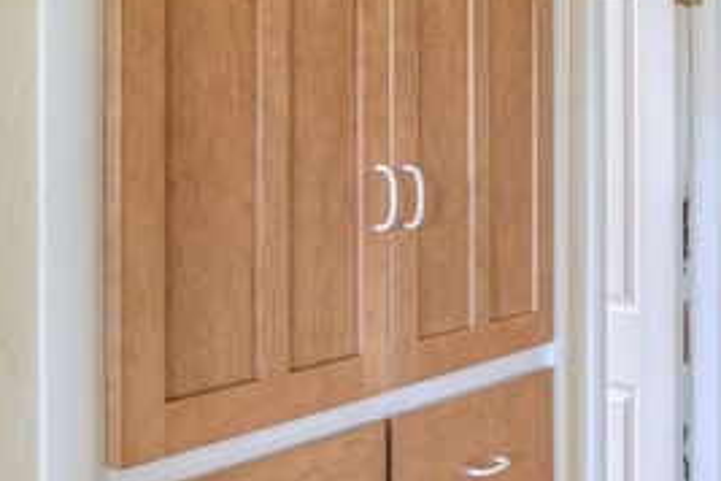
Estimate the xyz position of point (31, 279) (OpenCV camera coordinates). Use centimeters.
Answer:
(-30, 4, 104)

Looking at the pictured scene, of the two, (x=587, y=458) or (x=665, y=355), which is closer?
(x=587, y=458)

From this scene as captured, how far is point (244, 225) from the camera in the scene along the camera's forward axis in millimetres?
1195

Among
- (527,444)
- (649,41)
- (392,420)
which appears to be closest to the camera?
(392,420)

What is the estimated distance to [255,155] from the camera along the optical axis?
3.94ft

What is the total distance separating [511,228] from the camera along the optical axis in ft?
5.21

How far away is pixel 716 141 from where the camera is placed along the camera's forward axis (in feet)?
7.77

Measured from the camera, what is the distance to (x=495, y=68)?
155 centimetres

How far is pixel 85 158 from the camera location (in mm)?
1062

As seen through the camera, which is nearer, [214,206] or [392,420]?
[214,206]

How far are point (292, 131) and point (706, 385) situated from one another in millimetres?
1552

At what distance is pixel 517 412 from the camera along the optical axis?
5.35 ft

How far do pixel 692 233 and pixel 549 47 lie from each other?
0.94 metres

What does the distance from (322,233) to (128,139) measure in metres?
0.28

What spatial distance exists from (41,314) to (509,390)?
2.58ft

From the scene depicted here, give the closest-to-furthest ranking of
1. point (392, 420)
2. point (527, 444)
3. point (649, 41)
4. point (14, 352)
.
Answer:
point (14, 352)
point (392, 420)
point (527, 444)
point (649, 41)

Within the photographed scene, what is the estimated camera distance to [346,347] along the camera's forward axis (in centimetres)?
133

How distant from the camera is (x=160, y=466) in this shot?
44.9 inches

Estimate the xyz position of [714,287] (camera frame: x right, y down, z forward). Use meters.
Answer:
(0.84, 0.11, 2.39)

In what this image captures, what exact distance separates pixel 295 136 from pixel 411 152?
202 millimetres

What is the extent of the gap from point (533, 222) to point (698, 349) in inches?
39.3

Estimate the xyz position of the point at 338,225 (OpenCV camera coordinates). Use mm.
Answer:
(-22, -18, 1303)

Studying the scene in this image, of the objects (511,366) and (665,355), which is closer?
(511,366)
